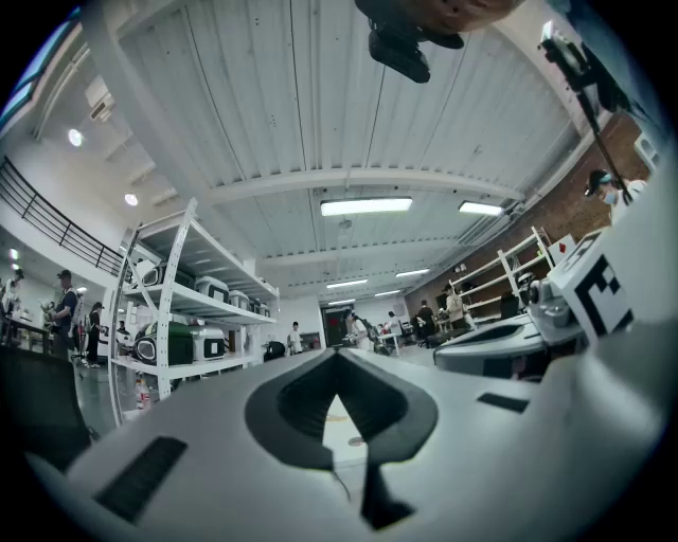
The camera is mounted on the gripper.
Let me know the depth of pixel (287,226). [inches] 97.1 in
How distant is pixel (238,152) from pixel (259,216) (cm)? 99.9 cm
